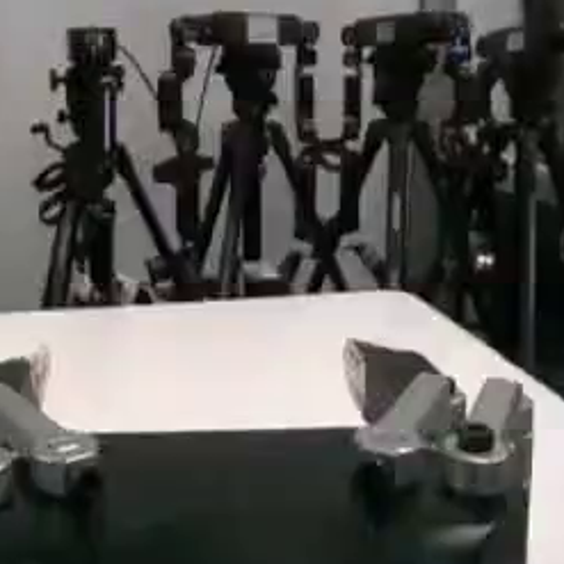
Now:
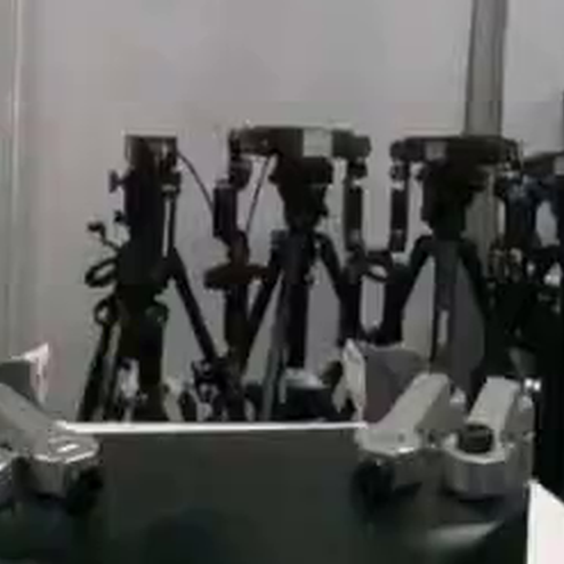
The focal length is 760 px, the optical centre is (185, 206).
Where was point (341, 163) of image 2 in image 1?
[290, 50]
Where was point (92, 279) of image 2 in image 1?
[40, 184]
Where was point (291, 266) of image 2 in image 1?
[242, 156]
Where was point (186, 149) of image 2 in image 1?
[126, 40]
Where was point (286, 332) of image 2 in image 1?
[240, 223]
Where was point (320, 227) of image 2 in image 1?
[270, 116]
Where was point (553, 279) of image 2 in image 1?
[508, 158]
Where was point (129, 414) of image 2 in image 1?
[82, 312]
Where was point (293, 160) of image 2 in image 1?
[239, 48]
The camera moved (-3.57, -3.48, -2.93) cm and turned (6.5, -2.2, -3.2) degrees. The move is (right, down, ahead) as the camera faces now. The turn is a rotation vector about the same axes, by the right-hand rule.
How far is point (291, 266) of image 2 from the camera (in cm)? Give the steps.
Match in image 1: (242, 156)
Lens distortion: small
With the camera's turn undone = (242, 156) rotated by (-6.5, 2.2, 3.2) degrees = (272, 246)
Parallax in y = 246 - 266 = -20 px
Pixels from centre = 246 - 206 = 40 px
Depth = (focal length × move down - pixels from centre × move ahead) / parallax = (760 × (-3.48) - 40 × (-2.93)) / (-20) = (-2644.8 - (-117.2)) / (-20) = -2527.6 / (-20) = 126.4 cm
